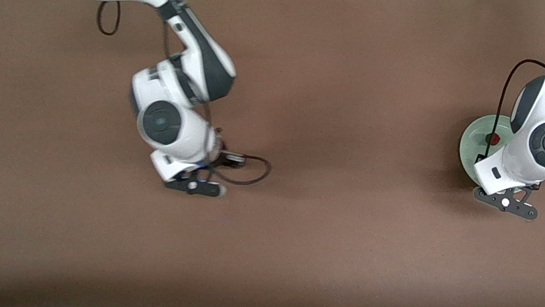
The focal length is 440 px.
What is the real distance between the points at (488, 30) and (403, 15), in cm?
23.6
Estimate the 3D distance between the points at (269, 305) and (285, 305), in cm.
3.8
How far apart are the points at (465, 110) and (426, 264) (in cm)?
40.1
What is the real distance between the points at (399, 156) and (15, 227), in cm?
93.0
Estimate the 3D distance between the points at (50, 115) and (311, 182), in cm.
69.1
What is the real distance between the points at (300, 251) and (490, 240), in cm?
44.3
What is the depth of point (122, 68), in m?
1.165
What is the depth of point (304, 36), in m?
1.198
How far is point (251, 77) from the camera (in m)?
1.158
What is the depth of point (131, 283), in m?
0.991
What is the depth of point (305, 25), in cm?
120.8
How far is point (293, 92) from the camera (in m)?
1.145
